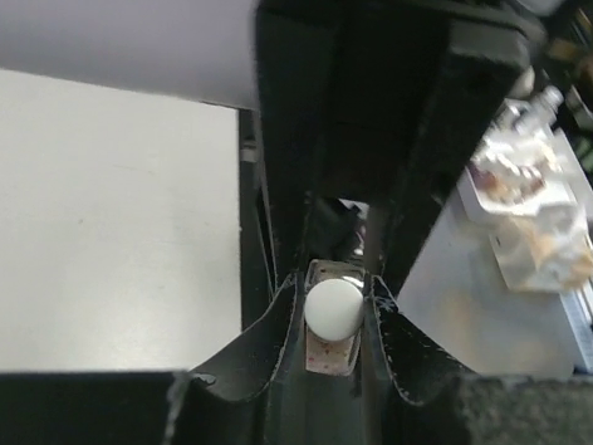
Prompt: Please give distance of the surface at (259, 327) from the surface at (571, 106).
Response: 231.6 centimeters

Prompt: Is it the surface at (430, 407) or the surface at (259, 327) that's closer to the camera?
Response: the surface at (430, 407)

Prompt: Please tell me the depth of the surface at (478, 438) as seen from the camera.
Response: 3.1 centimeters

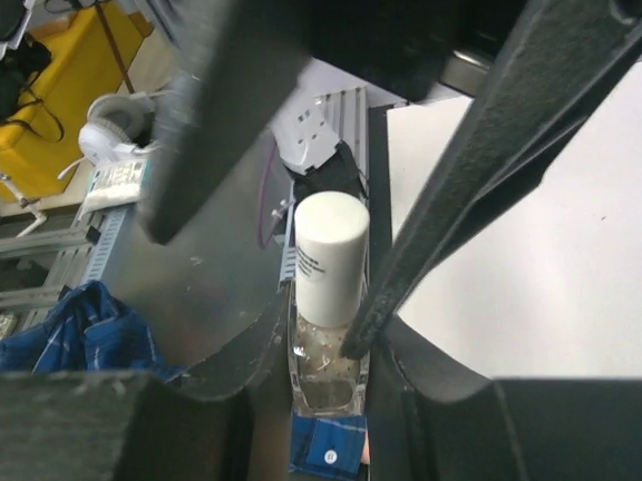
Prompt: Please give distance of the surface at (0, 225) from the surface at (183, 329).
Response: 220.9 centimeters

Prompt: Is it the surface at (603, 61) or the surface at (171, 212) that's closer to the camera?
Response: the surface at (603, 61)

Prompt: Please tell me the depth of the surface at (397, 167) as seen from the camera.
Response: 69.3 centimeters

